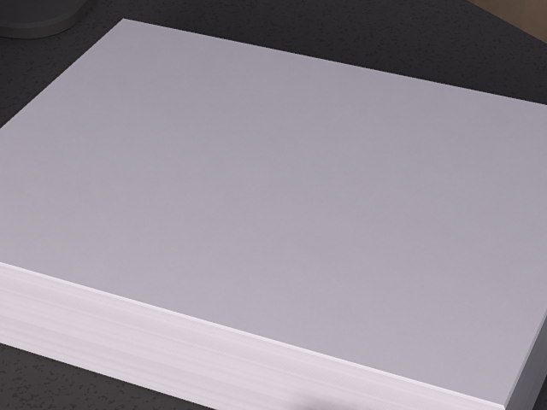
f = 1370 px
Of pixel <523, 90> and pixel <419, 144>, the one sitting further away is pixel <523, 90>.
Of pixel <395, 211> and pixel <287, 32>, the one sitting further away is pixel <287, 32>.
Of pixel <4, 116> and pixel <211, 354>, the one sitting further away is pixel <4, 116>.
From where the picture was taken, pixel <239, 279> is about 483 millimeters away.
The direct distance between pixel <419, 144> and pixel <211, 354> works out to 135 millimeters.
